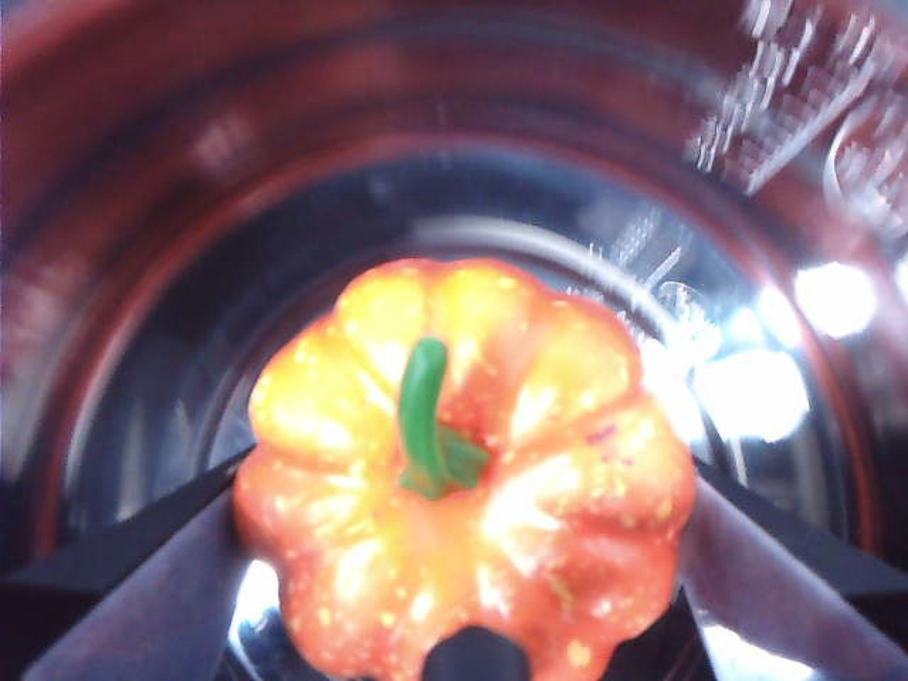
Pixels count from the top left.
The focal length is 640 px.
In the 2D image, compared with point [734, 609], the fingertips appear higher.
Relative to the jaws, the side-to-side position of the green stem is 0.2 in to the left.
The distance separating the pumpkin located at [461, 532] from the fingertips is 1.5 in.
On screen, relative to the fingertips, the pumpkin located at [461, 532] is lower.
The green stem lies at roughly 3.5 in from the camera.
